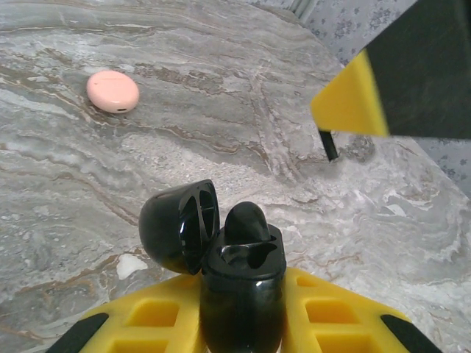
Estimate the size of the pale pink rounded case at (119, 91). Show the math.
True size ≈ 4.8 cm
Edge pixels: (87, 91), (138, 91)
Size in pixels = 138 - 87 = 51 px
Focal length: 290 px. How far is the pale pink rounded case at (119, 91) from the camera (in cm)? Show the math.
Depth = focal length · true size / size in pixels = 290 · 4.8 / 51 = 27.3 cm
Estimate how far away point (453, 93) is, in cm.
10.0
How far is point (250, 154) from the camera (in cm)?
34.5
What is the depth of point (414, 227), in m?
0.404
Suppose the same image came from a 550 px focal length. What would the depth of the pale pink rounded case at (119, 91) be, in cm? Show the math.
Depth = focal length · true size / size in pixels = 550 · 4.8 / 51 = 51.8 cm
